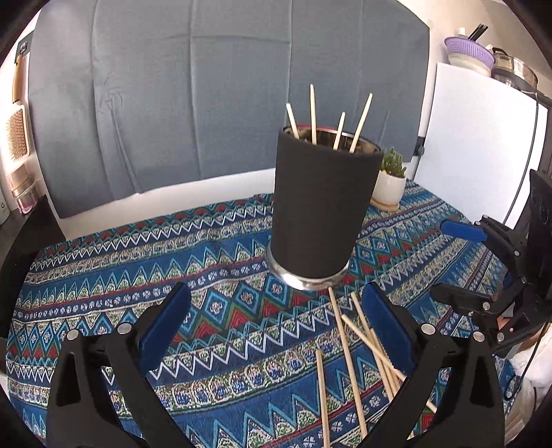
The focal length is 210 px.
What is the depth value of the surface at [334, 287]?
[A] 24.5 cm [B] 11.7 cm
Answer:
[A] 24.5 cm
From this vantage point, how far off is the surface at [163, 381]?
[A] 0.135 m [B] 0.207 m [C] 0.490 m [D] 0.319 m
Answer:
[A] 0.135 m
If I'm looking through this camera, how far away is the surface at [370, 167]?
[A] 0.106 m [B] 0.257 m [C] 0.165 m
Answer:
[C] 0.165 m
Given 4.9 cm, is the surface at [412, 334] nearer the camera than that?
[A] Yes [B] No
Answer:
[B] No
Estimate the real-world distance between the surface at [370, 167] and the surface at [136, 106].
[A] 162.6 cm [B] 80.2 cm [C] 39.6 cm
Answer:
[C] 39.6 cm
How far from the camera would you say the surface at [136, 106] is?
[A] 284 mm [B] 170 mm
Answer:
[A] 284 mm
